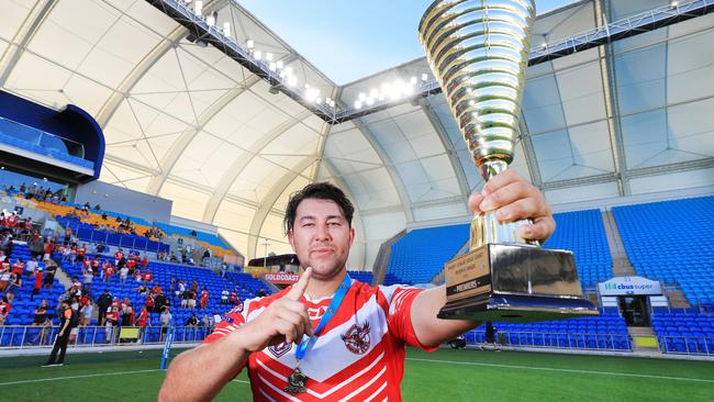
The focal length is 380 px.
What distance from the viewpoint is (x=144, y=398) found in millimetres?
5449

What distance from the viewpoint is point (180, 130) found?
67.0ft

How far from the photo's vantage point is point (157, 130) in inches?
784

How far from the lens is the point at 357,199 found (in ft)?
94.7

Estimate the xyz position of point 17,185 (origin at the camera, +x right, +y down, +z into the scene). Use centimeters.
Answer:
(-1543, -72, 1733)

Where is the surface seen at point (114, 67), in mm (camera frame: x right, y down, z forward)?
(-10421, -5742, 16422)

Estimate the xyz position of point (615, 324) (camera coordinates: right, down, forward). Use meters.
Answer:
(9.50, 4.54, 14.02)

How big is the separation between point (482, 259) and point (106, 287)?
15.3m

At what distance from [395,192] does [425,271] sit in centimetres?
676

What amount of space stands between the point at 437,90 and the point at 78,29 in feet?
48.4

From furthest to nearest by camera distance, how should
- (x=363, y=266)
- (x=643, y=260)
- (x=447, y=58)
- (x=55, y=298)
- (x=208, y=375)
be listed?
(x=363, y=266) → (x=643, y=260) → (x=55, y=298) → (x=447, y=58) → (x=208, y=375)

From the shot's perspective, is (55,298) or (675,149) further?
(675,149)

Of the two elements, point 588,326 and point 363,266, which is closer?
point 588,326

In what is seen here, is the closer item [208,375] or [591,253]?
[208,375]

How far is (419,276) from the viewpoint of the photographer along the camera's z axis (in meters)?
22.8

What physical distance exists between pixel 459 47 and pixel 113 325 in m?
13.0

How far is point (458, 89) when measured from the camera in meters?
1.47

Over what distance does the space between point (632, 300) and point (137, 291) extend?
2019 cm

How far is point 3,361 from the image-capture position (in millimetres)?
7941

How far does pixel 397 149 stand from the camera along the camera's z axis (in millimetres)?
24094

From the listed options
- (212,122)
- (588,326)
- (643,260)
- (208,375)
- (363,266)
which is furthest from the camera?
(363,266)

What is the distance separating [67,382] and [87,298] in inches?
236

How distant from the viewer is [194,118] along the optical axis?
20.0 meters
